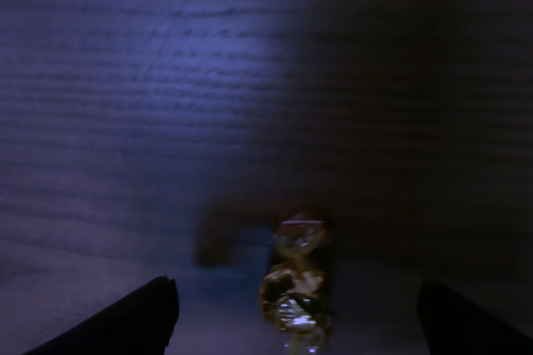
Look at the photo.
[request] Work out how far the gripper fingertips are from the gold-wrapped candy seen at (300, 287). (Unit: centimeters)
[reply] 0.4 centimetres
